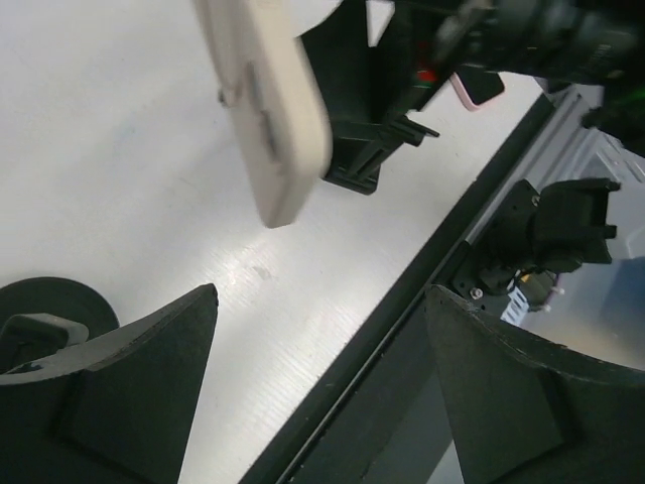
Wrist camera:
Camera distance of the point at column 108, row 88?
That's 0.369 m.
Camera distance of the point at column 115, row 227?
That's 0.355 m.
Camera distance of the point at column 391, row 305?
That's 0.447 m.
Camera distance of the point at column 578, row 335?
That's 0.542 m.
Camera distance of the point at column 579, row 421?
That's 0.060 m.
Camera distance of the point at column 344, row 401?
That's 0.410 m.
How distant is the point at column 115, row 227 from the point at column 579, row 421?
About 0.376 m.
